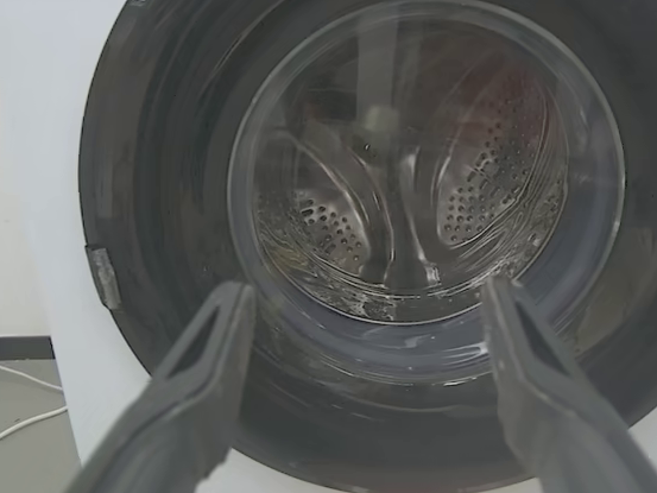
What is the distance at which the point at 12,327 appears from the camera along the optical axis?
116.8 centimetres

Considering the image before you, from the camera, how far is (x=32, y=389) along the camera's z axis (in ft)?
3.626

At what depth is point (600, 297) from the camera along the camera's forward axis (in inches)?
17.85

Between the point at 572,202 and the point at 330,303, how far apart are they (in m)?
0.227

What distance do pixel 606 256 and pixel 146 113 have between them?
0.361 m

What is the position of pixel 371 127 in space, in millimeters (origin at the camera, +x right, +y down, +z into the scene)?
(34, -94, 464)

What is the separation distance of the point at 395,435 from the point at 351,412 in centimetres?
4.3

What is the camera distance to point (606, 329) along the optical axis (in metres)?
0.453

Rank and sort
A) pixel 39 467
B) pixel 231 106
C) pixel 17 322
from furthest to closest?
pixel 17 322 > pixel 39 467 > pixel 231 106

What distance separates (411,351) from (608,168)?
22.9 centimetres

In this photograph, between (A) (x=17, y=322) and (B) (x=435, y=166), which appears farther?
(A) (x=17, y=322)

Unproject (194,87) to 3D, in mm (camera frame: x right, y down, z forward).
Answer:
(-89, -106, 400)

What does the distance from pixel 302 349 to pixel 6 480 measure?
0.657 meters

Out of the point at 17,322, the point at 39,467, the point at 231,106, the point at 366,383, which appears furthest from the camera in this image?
the point at 17,322

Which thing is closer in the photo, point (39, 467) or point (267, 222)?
point (267, 222)

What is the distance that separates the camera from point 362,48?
422mm

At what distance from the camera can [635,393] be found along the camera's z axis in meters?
0.454

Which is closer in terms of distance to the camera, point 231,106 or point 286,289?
point 231,106

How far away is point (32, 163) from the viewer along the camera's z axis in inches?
17.27

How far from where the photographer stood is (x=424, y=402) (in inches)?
19.39

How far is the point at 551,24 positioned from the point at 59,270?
0.406m

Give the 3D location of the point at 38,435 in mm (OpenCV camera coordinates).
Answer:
(-475, 312, 980)

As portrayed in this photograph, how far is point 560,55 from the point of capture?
0.398 m
